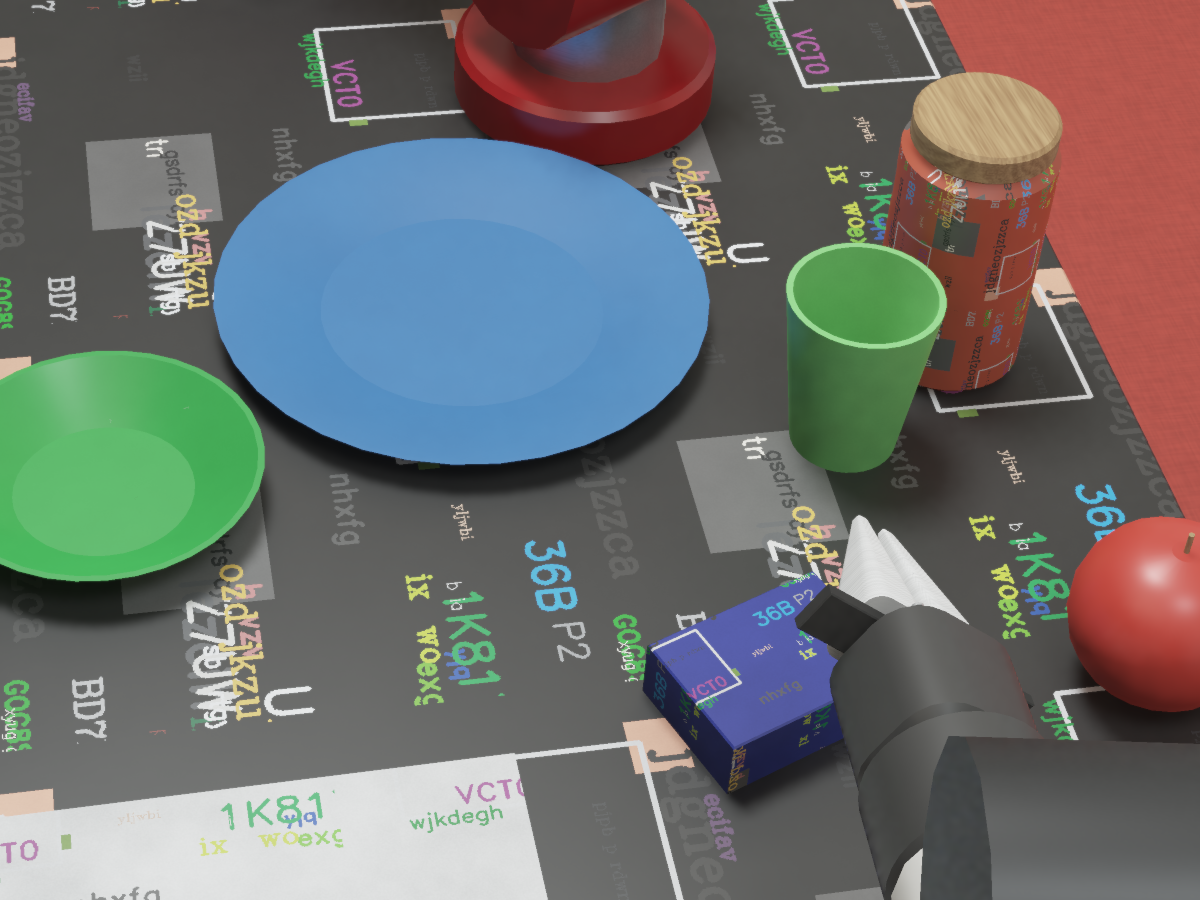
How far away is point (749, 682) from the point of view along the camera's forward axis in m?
1.03

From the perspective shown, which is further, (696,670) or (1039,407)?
(1039,407)

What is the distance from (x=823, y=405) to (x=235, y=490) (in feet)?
0.87

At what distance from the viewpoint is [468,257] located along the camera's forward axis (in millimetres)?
1253

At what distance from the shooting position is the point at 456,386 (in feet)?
3.89

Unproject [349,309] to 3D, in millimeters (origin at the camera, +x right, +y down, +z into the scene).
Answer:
(-121, -68, 1221)

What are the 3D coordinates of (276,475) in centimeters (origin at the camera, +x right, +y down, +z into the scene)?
(-14.7, 1.2, 114.4)

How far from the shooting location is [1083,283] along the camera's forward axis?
2216mm

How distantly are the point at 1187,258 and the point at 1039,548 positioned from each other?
117.8 centimetres

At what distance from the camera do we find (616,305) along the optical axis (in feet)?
4.04

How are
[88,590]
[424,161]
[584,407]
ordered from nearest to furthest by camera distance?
[88,590] < [584,407] < [424,161]

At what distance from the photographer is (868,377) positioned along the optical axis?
1.11m

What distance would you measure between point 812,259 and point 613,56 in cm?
22.0

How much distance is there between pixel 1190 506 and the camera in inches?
79.73

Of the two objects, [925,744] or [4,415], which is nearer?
[925,744]

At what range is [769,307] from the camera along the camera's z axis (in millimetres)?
1246

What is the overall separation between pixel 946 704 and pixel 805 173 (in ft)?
1.89
